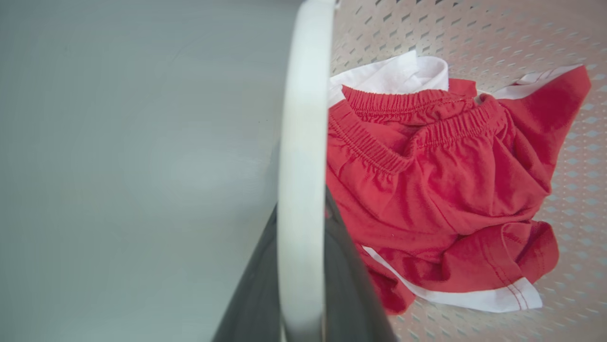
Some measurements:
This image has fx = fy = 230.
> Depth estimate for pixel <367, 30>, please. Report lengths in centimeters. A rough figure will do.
I'd say 14 cm.
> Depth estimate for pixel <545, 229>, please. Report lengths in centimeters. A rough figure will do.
I'd say 19 cm.
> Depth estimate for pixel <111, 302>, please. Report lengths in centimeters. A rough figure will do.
I'd say 20 cm.
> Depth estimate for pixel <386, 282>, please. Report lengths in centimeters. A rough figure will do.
I'd say 17 cm.
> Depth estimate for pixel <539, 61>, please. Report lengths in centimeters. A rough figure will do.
I'd say 17 cm.
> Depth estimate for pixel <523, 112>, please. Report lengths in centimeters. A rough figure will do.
I'd say 20 cm.
